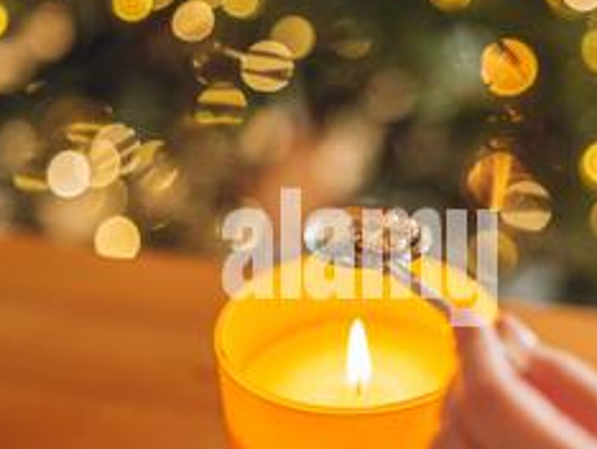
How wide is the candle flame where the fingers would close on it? about 0.7 centimetres
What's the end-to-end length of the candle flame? about 2.1 centimetres
